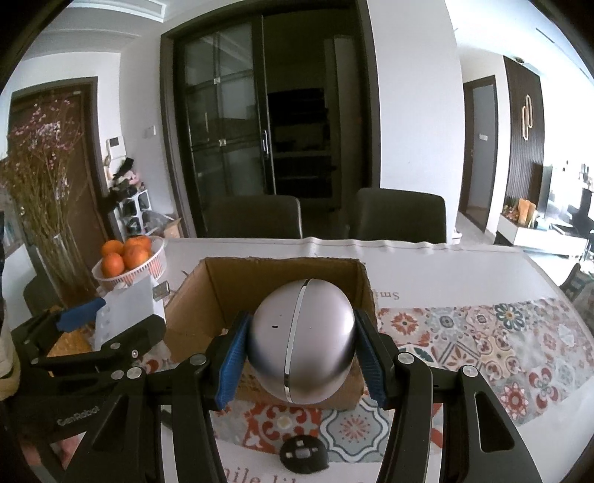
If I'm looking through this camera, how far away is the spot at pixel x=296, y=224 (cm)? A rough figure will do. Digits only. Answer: 74
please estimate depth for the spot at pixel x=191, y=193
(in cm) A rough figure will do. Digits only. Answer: 172
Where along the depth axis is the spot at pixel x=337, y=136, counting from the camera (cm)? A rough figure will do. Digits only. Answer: 147
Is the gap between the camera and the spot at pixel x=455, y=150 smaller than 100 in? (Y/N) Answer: Y
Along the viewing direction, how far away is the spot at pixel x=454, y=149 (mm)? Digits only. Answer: 1135
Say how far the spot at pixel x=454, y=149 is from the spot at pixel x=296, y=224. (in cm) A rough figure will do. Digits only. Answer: 125
